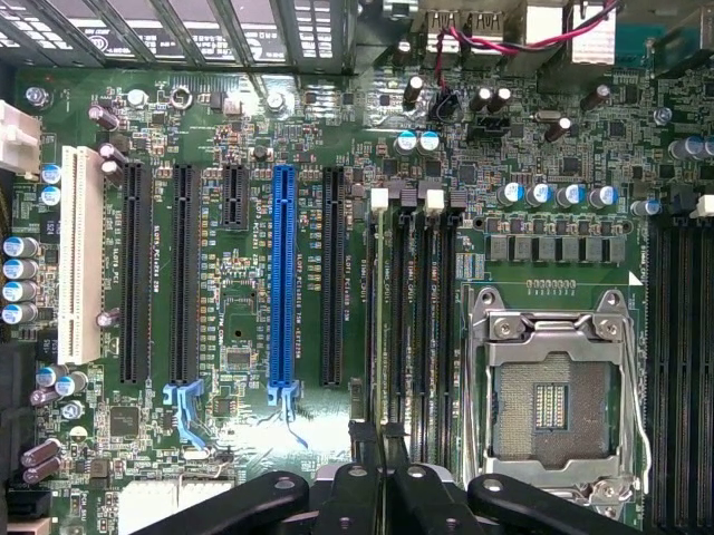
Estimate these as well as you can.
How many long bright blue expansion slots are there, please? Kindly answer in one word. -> One
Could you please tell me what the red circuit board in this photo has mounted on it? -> The circuit board is actually green, and it carries slots, capacitors and a processor socket.
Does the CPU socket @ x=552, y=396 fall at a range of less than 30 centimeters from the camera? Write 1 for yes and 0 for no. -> 1
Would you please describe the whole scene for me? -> The photo looks down on a computer motherboard inside a metal case, crowded with small electronic components, expansion slots and memory slots. A metal-framed processor socket sits toward the lower right. Black gripper fingers reach in from the bottom edge toward the memory slots.
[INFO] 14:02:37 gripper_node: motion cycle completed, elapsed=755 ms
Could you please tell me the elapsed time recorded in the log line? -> It was 755 ms.
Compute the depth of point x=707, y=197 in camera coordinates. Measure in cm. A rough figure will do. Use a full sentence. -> Relative to the camera, point x=707, y=197 sits at a depth of 18 centimeters.
